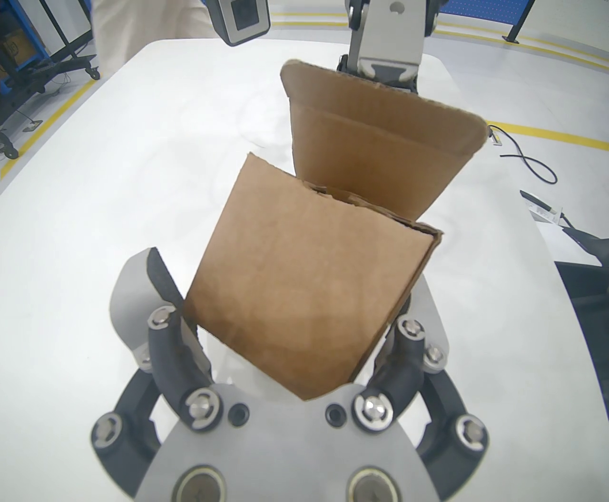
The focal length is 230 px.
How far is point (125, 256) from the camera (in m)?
0.195
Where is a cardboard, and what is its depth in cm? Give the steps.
Position in the image: (307, 267)
Opposite edges: (232, 191), (421, 271)
Size in pixels = √((421 - 232)² + (271 - 191)²) = 205 px
Physical size ≈ 9.1 cm
Depth = focal length × physical size / size in pixels = 230 × 9.1 / 205 = 10.2 cm
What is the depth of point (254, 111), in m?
0.307
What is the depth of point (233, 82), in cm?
34.6
